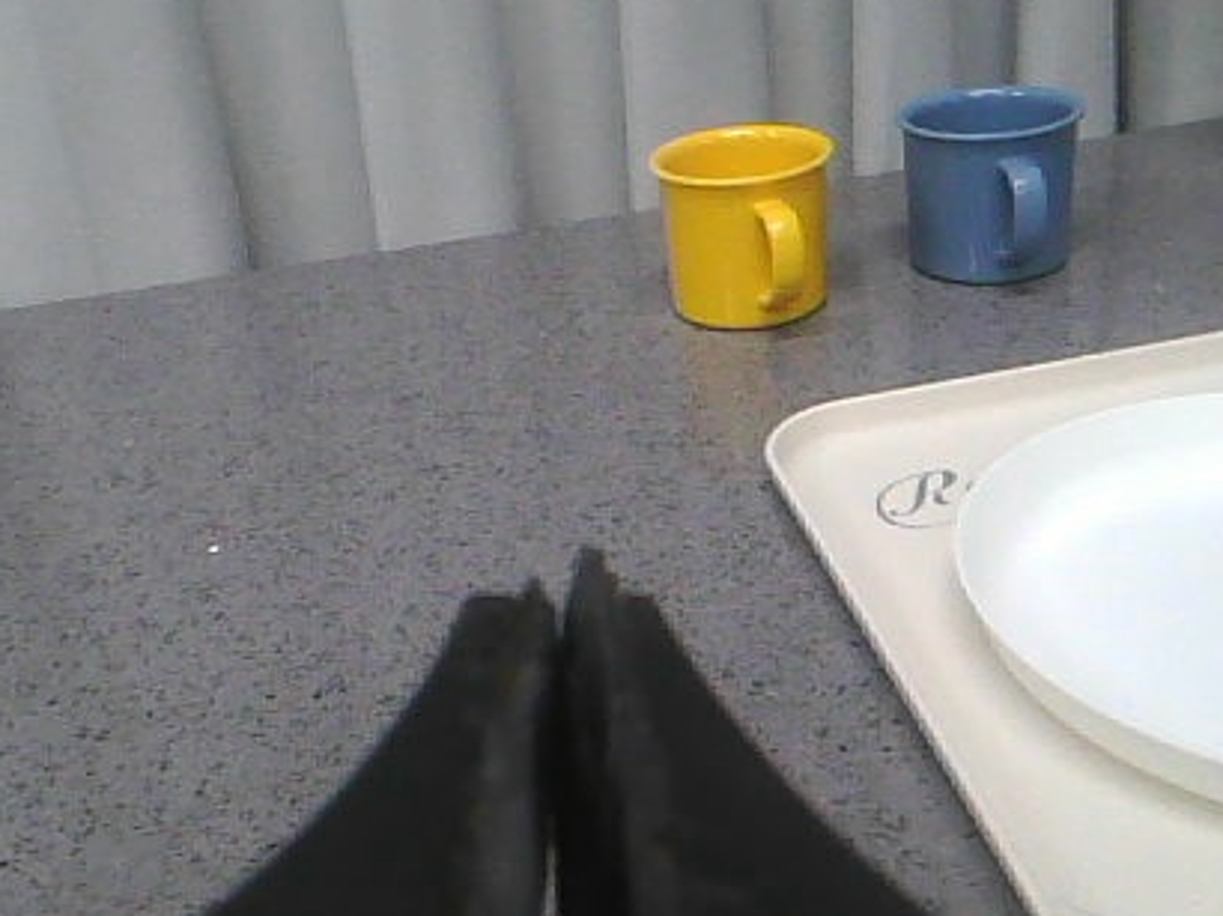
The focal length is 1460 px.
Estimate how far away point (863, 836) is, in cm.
34.2
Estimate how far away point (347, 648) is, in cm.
43.7
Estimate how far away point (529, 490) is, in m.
0.515
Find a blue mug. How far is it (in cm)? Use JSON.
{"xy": [991, 150], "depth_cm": 60.7}
